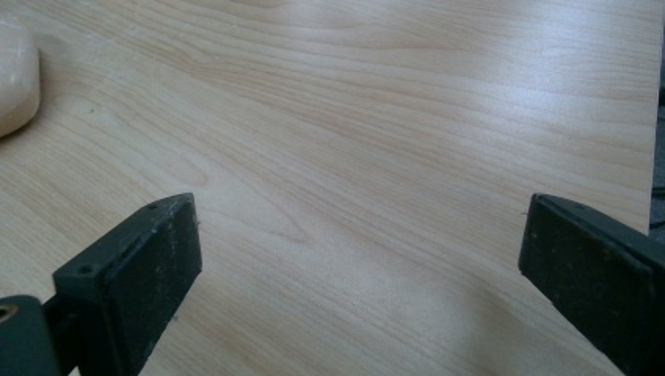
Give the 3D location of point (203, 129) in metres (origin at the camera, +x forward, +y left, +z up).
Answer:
(0.152, 0.058, 0.026)

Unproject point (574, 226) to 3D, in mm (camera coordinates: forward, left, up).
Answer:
(71, -51, -8)

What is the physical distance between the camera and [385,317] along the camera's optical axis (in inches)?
4.06

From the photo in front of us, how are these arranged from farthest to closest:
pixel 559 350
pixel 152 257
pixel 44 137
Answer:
pixel 44 137, pixel 559 350, pixel 152 257

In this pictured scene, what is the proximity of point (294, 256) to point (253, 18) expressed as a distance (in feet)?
0.518

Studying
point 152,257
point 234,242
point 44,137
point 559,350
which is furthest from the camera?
point 44,137

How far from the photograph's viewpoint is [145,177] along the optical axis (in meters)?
0.138

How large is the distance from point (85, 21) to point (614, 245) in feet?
0.913

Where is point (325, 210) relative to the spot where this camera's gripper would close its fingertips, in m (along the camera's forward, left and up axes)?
(0.013, 0.011, -0.002)

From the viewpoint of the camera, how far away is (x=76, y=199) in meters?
0.133

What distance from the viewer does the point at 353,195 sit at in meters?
0.129

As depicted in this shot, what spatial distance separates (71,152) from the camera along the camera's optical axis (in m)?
0.148

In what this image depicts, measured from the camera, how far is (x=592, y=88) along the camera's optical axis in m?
0.155

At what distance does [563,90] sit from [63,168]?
224 mm

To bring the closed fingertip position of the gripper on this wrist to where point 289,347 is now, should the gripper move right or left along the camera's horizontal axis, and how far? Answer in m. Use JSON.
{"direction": "left", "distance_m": 0.021}

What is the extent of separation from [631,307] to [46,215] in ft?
0.582

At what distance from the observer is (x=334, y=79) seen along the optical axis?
0.168m

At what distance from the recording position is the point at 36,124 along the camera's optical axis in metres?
0.159

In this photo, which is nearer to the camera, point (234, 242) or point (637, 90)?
point (234, 242)

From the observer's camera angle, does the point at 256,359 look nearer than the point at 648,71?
Yes

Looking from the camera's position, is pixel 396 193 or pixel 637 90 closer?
pixel 396 193

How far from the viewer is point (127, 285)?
61 mm

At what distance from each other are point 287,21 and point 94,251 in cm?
17.8

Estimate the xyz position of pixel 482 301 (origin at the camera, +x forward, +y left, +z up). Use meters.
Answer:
(0.105, -0.046, -0.035)

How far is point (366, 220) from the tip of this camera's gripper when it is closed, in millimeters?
12

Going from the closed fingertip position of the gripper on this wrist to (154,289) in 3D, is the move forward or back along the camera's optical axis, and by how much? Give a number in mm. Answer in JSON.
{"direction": "back", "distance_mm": 44}

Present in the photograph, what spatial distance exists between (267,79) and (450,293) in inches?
5.07
